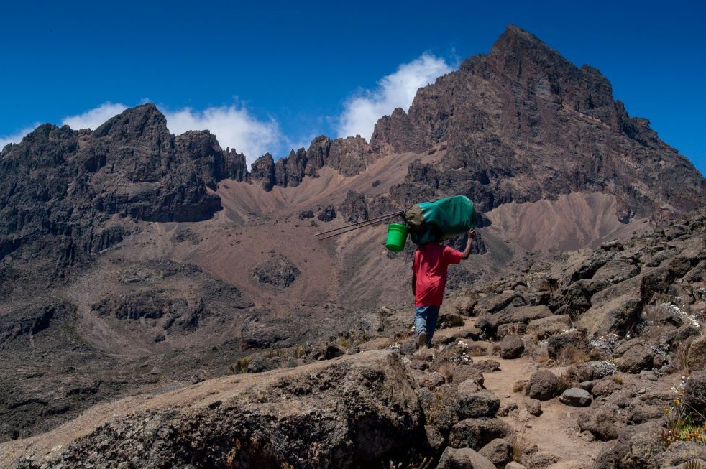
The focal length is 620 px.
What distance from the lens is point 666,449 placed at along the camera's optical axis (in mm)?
4418

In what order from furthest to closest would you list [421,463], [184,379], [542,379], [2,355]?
1. [2,355]
2. [184,379]
3. [542,379]
4. [421,463]

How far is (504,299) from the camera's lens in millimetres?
13612

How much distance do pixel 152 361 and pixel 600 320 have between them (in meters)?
29.8

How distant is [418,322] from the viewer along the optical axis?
34.2ft

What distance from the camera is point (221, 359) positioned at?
23438mm

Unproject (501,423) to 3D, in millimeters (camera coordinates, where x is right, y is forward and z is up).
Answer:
(1395, 5835, -1778)

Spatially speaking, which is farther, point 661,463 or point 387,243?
point 387,243

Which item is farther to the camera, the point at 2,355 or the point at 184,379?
the point at 2,355

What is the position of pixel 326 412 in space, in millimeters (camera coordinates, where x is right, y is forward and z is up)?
(-205, 4837, -1394)

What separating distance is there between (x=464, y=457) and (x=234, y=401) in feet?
6.11

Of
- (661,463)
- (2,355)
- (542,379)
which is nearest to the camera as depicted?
(661,463)

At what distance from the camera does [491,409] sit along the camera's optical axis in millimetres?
6253

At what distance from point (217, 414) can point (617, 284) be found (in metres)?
8.31

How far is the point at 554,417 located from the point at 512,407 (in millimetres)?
463

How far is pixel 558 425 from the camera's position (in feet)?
20.4

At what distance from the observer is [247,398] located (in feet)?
15.6

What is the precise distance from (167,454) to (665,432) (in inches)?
147

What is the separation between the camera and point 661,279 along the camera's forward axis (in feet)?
33.8

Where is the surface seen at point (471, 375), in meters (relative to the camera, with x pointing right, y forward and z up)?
(1.48, 7.73, -1.77)

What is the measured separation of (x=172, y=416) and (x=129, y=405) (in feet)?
2.23

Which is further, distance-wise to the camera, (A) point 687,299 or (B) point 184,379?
(B) point 184,379

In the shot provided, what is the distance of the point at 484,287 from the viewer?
2071cm
